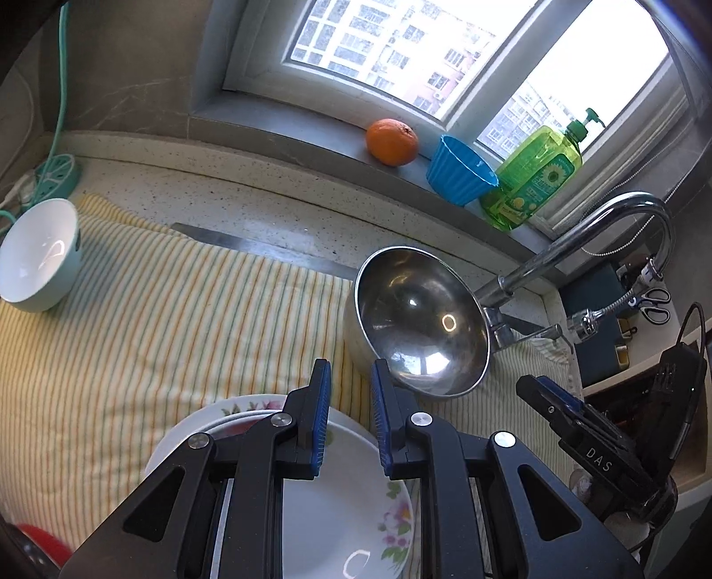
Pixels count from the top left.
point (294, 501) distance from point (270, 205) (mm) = 338
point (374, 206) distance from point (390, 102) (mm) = 184
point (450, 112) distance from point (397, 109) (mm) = 100
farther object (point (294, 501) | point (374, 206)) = point (374, 206)
